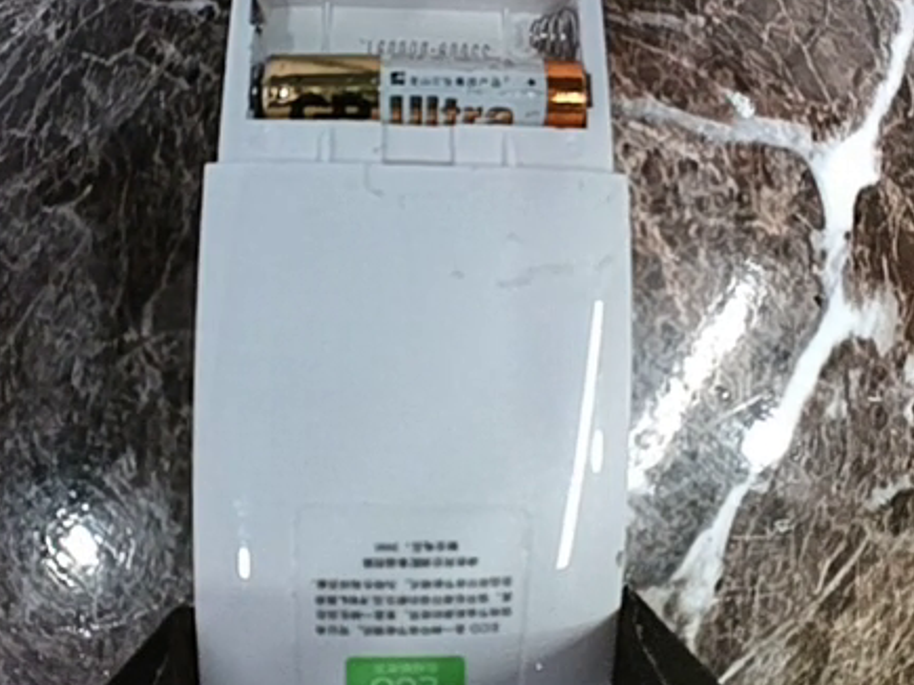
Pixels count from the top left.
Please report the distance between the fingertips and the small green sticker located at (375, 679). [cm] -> Approximately 1.4 cm.
